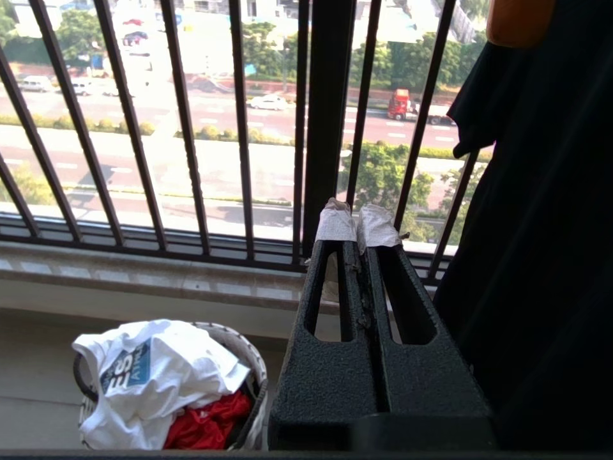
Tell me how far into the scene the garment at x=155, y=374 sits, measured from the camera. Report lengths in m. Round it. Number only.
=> 0.82
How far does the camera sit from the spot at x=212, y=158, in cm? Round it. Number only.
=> 102
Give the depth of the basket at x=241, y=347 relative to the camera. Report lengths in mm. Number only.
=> 976
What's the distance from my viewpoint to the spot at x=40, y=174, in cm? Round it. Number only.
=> 112
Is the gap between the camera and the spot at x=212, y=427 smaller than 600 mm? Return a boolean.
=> false
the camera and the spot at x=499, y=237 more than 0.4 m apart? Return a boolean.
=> true
